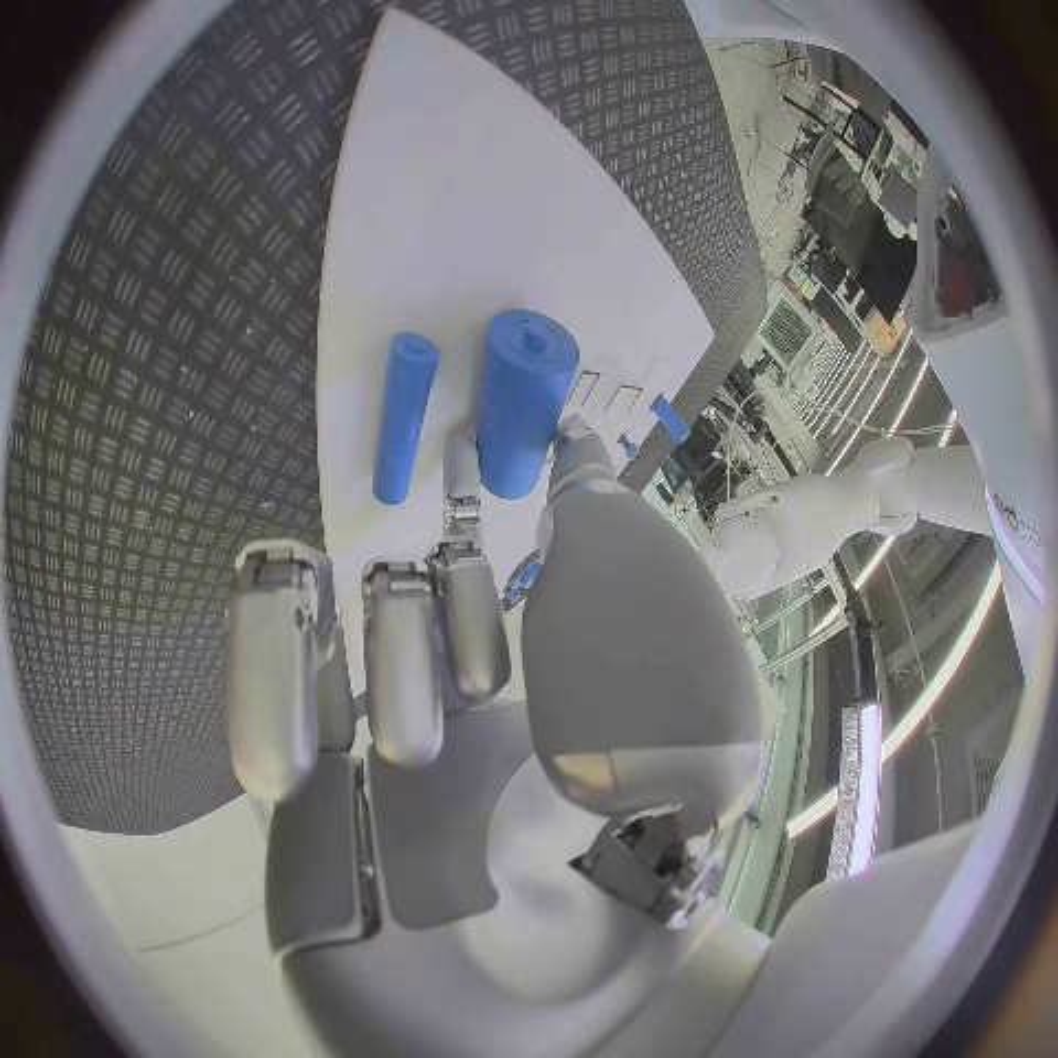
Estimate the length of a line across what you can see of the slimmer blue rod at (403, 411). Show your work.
Actual size ≈ 4.9 cm
Opposite edges: (388, 504), (416, 336)
Size in the image = √((416 - 388)² + (504 - 336)²) = 170 px
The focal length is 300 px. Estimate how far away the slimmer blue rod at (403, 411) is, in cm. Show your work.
Distance from the camera = focal length × actual size / size in the image = 300 × 4.9 / 170 = 8.6 cm
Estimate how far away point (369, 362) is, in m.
0.081
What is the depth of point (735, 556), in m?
0.321
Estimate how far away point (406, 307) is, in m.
0.076
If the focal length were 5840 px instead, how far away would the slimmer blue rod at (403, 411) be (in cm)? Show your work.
Distance from the camera = focal length × actual size / size in the image = 5840 × 4.9 / 170 = 168.3 cm
